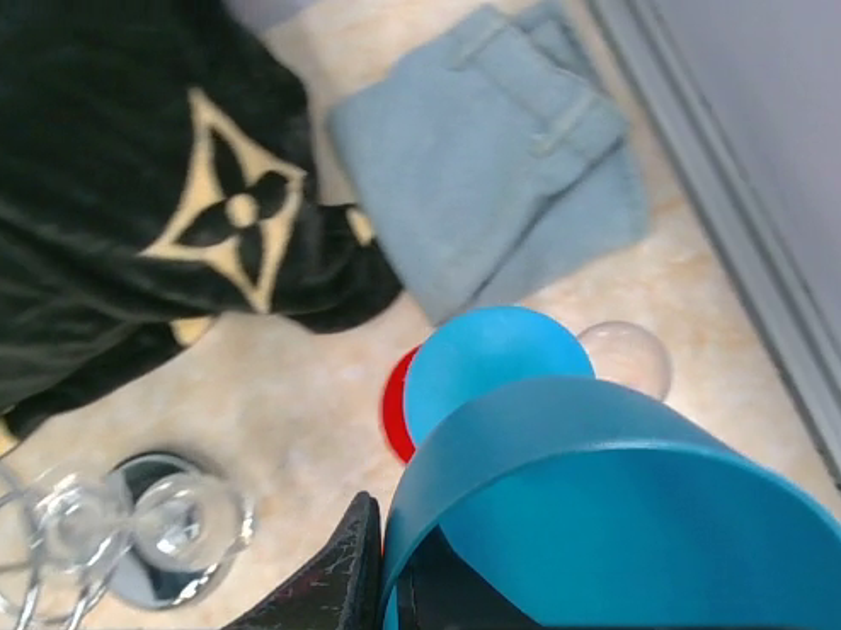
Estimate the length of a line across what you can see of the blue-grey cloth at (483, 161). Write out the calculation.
Physical size ≈ 20.2 cm
Edges: (372, 218), (608, 98)
Size in pixels = √((608 − 372)² + (218 − 98)²) = 265 px
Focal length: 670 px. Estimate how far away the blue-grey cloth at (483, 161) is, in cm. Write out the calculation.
Distance from the camera = focal length × physical size / size in pixels = 670 × 20.2 / 265 = 51.1 cm
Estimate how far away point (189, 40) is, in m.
0.453
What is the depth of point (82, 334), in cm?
54.9
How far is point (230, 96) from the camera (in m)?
0.475
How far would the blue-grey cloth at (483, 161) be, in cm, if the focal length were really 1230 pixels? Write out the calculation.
Distance from the camera = focal length × physical size / size in pixels = 1230 × 20.2 / 265 = 93.8 cm
